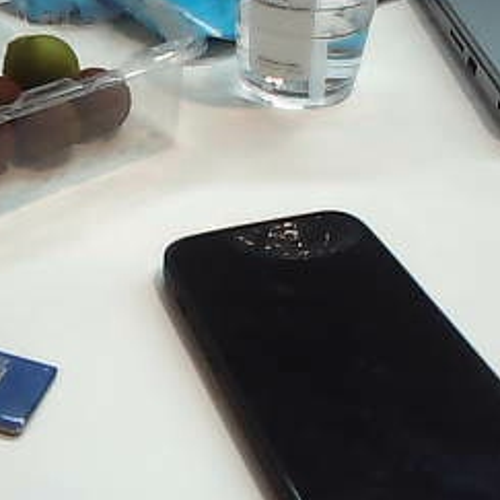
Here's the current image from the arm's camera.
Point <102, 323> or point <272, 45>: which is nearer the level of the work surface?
Point <102, 323>

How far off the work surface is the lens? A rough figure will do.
22 centimeters

